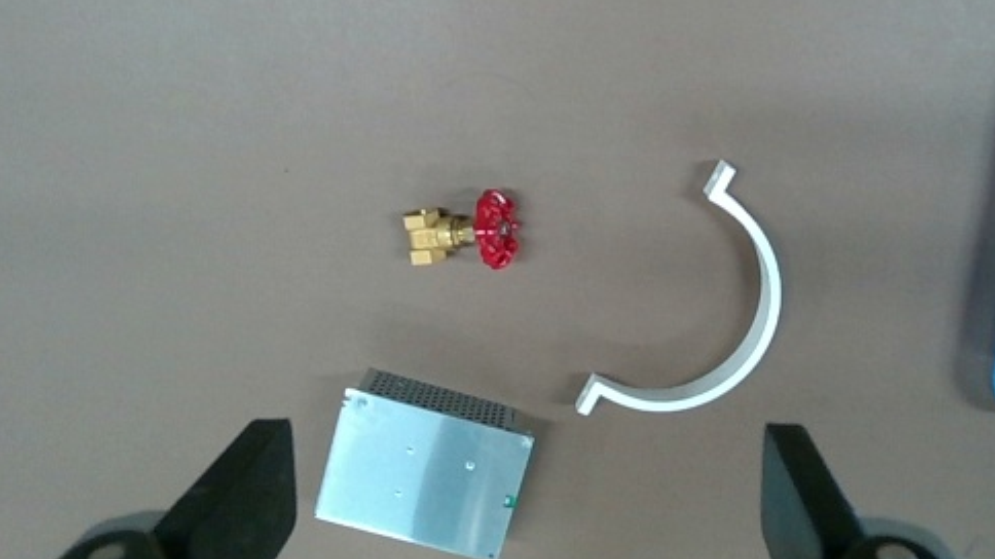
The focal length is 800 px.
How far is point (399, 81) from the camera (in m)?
0.538
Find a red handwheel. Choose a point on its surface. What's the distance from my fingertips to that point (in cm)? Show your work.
Where the fingertips would meet: at (528, 466), depth ≈ 16.4 cm
Red handwheel: at (496, 208), depth ≈ 51.2 cm
Forward = object depth − fingertip depth = 51.2 − 16.4 = 34.8 cm
Right of the fingertips ≈ -4.2 cm
Down from the fingertips ≈ -3.4 cm
Distance = √(forward² + right² + down²) = √(34.8² + (-4.2)² + (-3.4)²) = 35.2 cm
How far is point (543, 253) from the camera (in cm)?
55.6
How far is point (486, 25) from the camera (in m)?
0.534
